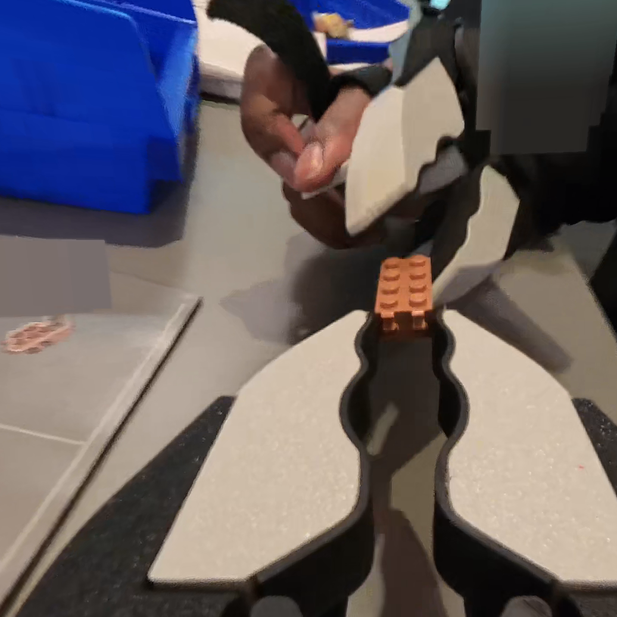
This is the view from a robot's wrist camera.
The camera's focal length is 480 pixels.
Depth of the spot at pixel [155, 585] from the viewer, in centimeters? ~6.4 centimeters
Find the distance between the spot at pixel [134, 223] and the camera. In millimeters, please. ~301 millimeters
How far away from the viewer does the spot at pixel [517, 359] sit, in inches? ~3.8 inches
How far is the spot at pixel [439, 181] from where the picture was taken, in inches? ~8.8 inches
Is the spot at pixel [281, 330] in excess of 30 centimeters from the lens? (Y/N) N
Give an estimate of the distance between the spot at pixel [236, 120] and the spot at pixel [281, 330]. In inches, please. ~9.6 inches
